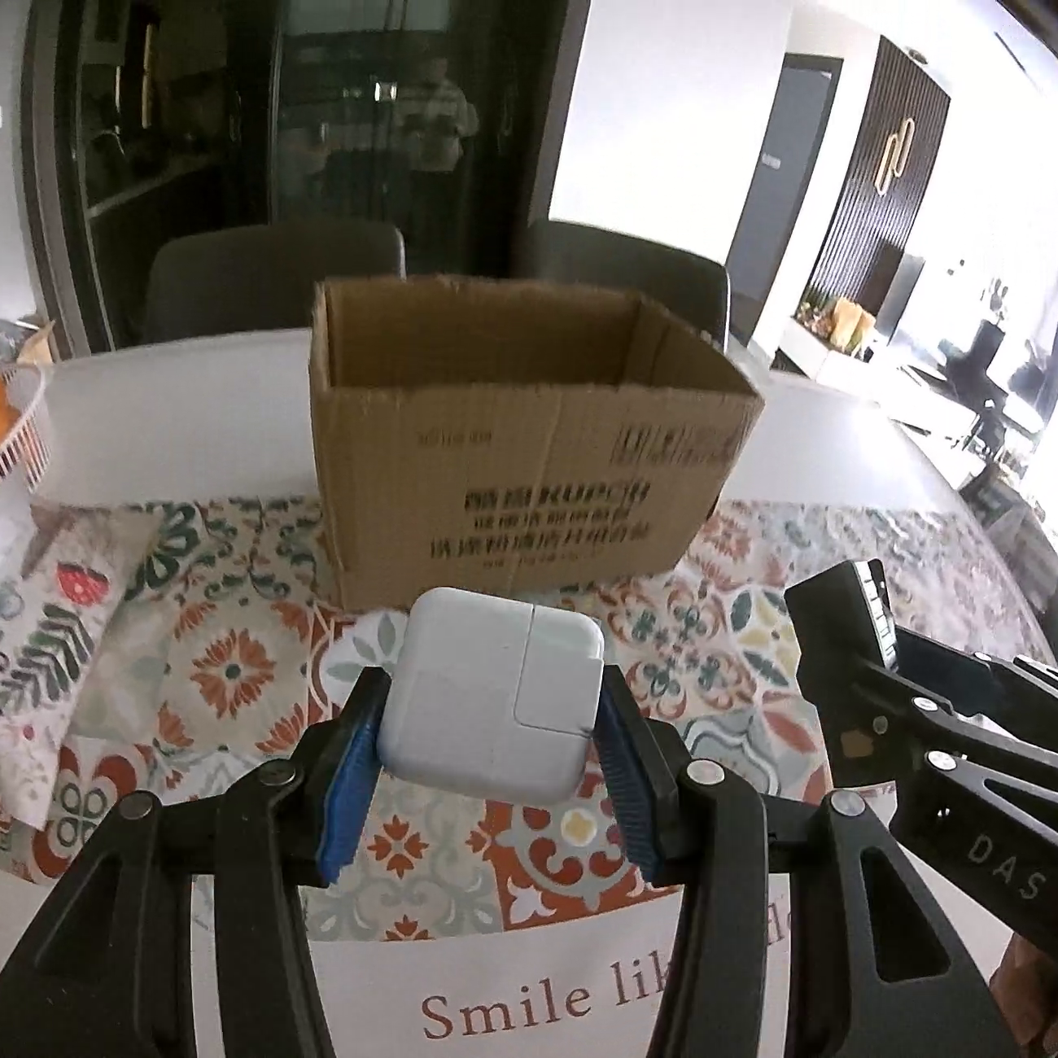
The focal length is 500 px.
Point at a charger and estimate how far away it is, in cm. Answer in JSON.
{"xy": [492, 703], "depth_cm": 10.0}
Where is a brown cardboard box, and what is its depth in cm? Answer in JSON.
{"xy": [505, 439], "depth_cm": 21.4}
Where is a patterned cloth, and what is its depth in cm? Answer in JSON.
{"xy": [220, 655], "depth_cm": 26.5}
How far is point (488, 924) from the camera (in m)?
0.19
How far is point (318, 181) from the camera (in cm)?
105.3
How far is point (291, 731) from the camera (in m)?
0.24
